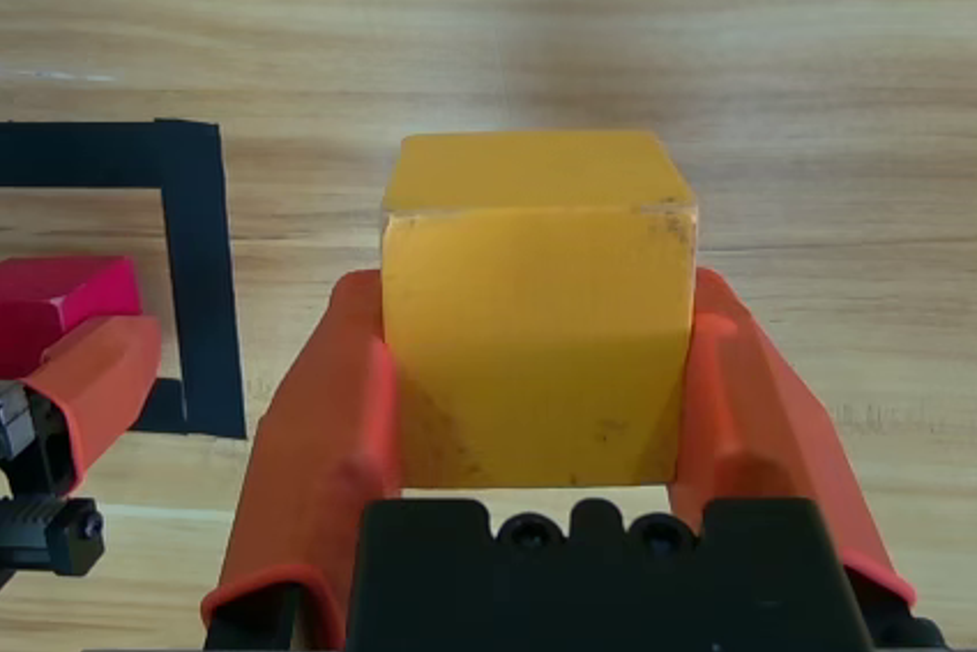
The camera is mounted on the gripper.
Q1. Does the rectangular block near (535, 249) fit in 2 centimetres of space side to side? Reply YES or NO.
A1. NO

